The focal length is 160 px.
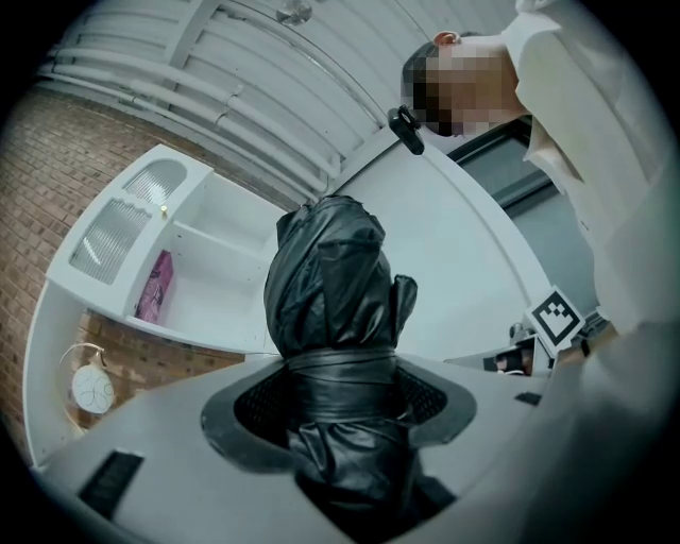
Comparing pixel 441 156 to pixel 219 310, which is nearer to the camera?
pixel 219 310

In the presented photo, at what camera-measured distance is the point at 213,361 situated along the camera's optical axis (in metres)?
0.548

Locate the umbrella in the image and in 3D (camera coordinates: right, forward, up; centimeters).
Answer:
(334, 286), at (-0.2, 7.7, -0.7)

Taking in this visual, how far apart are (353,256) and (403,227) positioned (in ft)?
2.856

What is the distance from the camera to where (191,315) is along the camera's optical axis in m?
0.505

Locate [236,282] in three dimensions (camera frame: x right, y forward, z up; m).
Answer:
(-0.487, 0.695, -0.049)

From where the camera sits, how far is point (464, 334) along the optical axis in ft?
1.533

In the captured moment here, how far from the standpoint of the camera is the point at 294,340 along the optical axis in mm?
84

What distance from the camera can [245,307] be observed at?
689mm

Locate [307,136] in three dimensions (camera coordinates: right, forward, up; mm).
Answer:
(-289, 1248, 1292)

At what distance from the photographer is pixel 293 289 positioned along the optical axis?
0.086 m

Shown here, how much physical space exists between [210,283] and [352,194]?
1.252 metres

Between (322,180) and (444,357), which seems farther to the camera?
(322,180)

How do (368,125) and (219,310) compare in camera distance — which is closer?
(219,310)

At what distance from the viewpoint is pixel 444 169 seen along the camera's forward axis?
28.55 inches

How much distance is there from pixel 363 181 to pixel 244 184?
99.6 centimetres

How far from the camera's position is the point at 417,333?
601 millimetres

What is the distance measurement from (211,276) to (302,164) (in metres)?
1.127
